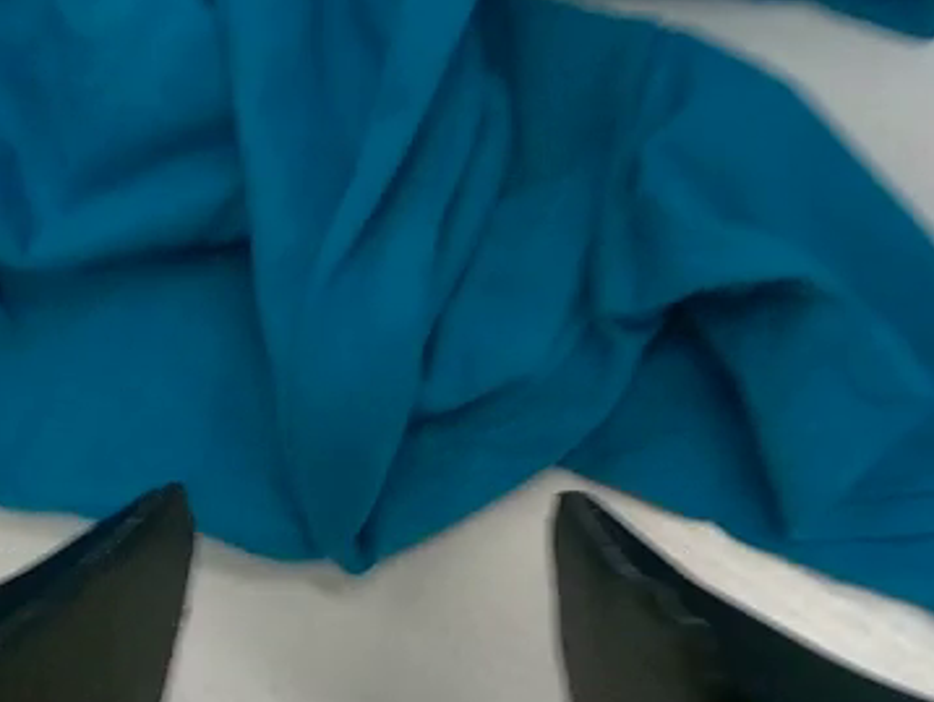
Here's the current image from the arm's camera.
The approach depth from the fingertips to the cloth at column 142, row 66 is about 12 centimetres.
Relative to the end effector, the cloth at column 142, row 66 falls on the left.
